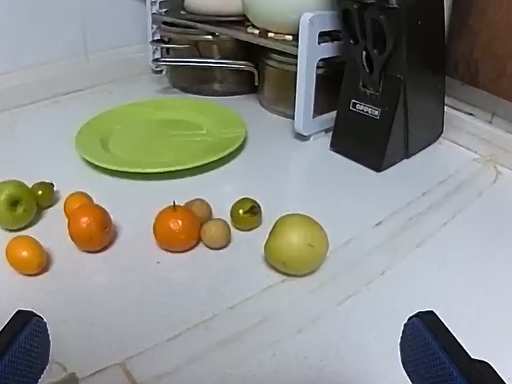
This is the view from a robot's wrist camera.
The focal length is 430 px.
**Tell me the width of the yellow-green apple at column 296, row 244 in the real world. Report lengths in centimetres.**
approx. 5.0 centimetres

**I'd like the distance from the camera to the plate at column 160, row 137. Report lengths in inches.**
approx. 22.2 inches

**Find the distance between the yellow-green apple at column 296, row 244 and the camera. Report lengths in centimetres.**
approx. 32.6 centimetres

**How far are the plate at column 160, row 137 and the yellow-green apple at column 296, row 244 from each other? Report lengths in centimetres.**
approx. 29.7 centimetres

